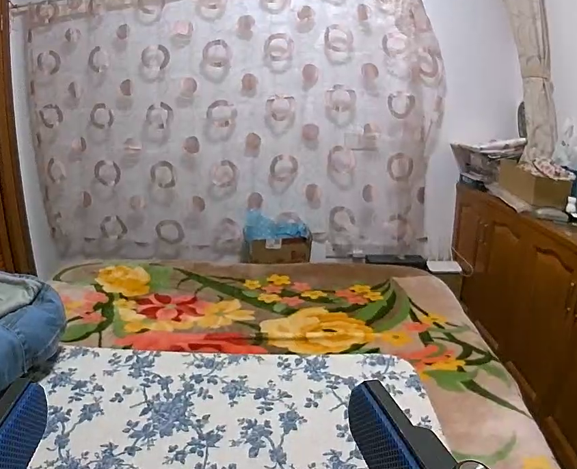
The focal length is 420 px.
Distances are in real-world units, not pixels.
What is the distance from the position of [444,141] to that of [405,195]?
14.95 inches

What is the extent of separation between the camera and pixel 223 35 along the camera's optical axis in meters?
2.021

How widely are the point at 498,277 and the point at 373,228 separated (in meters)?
0.739

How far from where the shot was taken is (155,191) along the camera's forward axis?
2.211 meters

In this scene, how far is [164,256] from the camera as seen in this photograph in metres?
2.300

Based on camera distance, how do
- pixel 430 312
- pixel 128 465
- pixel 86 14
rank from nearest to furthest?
pixel 128 465, pixel 430 312, pixel 86 14

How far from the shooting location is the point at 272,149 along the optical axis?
2183mm

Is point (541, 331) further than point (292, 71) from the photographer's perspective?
No

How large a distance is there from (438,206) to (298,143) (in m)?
0.843

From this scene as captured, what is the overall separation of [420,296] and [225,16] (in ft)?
5.327

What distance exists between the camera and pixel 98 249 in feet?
7.485

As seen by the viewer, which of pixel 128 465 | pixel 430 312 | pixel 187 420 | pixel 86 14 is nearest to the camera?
pixel 128 465

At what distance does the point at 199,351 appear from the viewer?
1024 millimetres

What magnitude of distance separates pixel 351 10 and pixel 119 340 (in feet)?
6.279

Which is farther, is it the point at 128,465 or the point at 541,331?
the point at 541,331

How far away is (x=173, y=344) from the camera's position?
3.458ft

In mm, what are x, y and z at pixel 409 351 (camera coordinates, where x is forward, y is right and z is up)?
(1073, 330, -298)

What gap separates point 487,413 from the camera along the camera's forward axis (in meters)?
0.803

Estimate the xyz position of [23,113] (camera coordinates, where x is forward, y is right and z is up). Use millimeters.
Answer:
(2039, -1468, 739)

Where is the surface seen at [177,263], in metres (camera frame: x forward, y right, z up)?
(1.578, -0.419, -0.109)

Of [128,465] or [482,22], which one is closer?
[128,465]

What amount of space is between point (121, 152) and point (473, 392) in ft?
6.567

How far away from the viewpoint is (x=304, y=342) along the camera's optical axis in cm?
110.8
